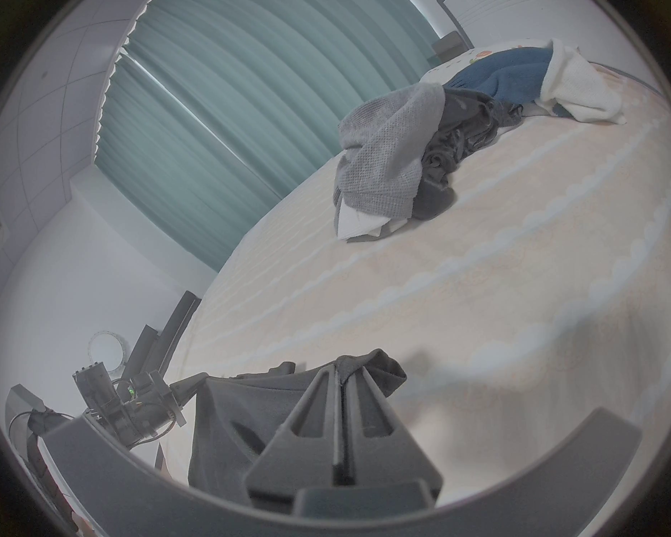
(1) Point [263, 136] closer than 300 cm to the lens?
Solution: yes
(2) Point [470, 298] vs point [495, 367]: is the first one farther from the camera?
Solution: yes
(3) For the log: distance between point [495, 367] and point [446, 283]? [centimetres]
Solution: 7.1 cm
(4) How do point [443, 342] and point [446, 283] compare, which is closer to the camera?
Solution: point [443, 342]
